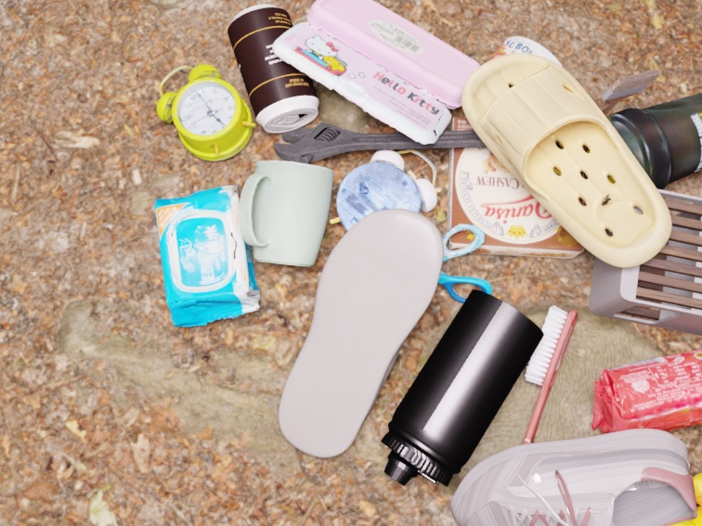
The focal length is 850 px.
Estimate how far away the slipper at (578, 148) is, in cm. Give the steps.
Opposite edges: (487, 62), (654, 257)
True span parallel to the image plane ≈ 24.7 cm
Span in the image = √((654 - 487)² + (257 - 62)²) = 257 px
Distance from the camera = focal length · true span / span in the image = 850 · 24.7 / 257 = 81.7 cm
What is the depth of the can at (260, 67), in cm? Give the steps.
Opposite edges: (250, 6), (293, 129)
True span parallel to the image plane ≈ 14.3 cm
Span in the image = √((293 - 250)² + (129 - 6)²) = 130 px
Distance from the camera = focal length · true span / span in the image = 850 · 14.3 / 130 = 93.5 cm
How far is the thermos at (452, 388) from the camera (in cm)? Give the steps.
Opposite edges: (511, 305), (401, 484)
True span parallel to the image plane ≈ 20.8 cm
Span in the image = √((511 - 401)² + (484 - 305)²) = 210 px
Distance from the camera = focal length · true span / span in the image = 850 · 20.8 / 210 = 84.2 cm
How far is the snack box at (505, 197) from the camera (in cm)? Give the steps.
Opposite edges: (451, 149), (556, 257)
True span parallel to the image plane ≈ 16.4 cm
Span in the image = √((556 - 451)² + (257 - 149)²) = 151 px
Distance from the camera = focal length · true span / span in the image = 850 · 16.4 / 151 = 92.3 cm
